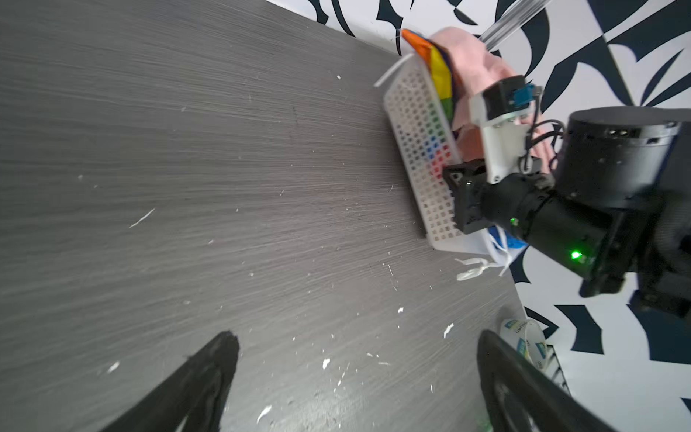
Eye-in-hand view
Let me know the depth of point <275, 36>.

388 millimeters.

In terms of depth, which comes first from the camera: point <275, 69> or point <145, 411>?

Point <145, 411>.

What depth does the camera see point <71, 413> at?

192 millimeters.

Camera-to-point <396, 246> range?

409 millimeters.

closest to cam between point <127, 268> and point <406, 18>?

Point <127, 268>.

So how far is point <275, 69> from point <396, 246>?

321 millimeters.

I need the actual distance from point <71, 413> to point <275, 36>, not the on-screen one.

453 millimeters.

